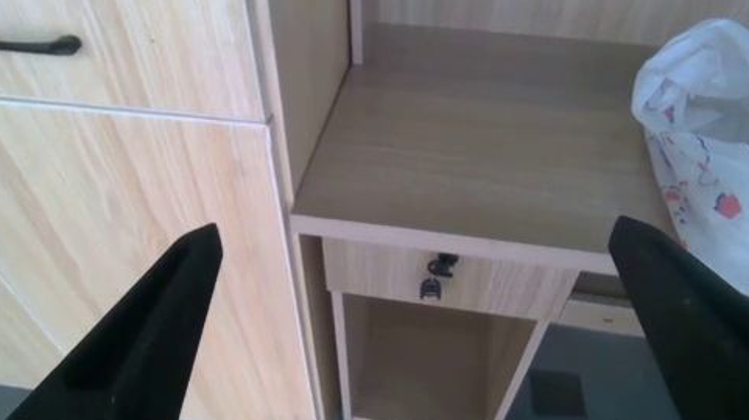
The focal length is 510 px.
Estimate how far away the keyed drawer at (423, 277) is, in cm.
58.8
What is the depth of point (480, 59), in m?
0.736
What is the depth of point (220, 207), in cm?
54.3
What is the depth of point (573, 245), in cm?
51.0
